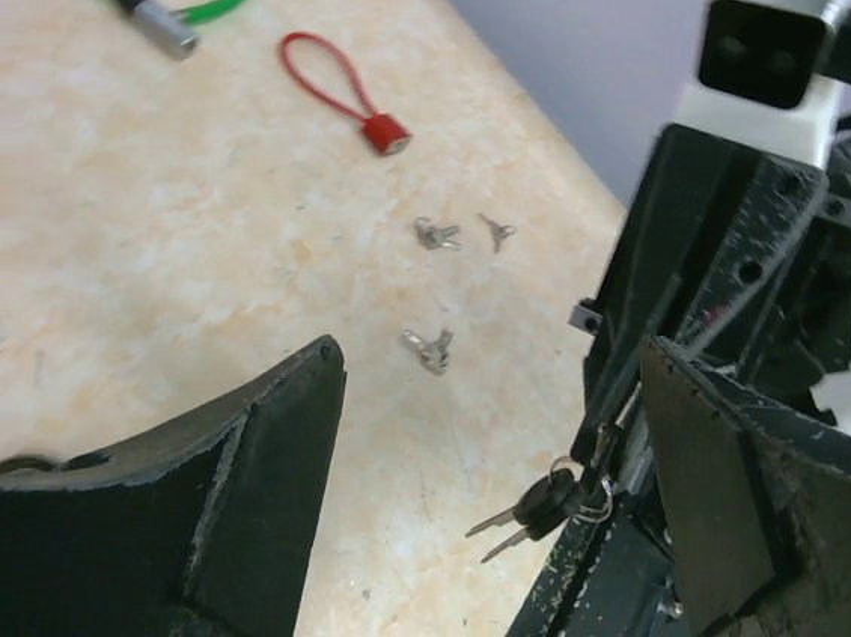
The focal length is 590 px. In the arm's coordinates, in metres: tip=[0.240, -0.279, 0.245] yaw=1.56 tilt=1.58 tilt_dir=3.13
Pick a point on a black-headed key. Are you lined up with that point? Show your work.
Black-headed key: at (553, 497)
Spot straight below the gripper: (245, 559)
Error right in the picture ≈ 0.048 m
Error up in the picture ≈ -0.015 m (measured in the arm's xy plane; from this camera angle, the point appears above the landing spot)
Picture right, in the arm's axes = (cos(yaw), sin(yaw)) = (cos(1.56), sin(1.56)) = (0.011, 1.000)
Picture up, in the arm's axes = (-sin(yaw), cos(yaw)) = (-1.000, 0.011)
Move = error right × picture right + error up × picture up = 0.048 × (0.011, 1.000) + (-0.015) × (-1.000, 0.011) = (0.016, 0.048) m
Goal = tip + move = (0.240, -0.279) + (0.016, 0.048) = (0.256, -0.231) m
Distance to move = √(0.016² + 0.048²) = 0.051 m
Lined up (within 0.02 m)? 0.051 ≥ 0.02, so no
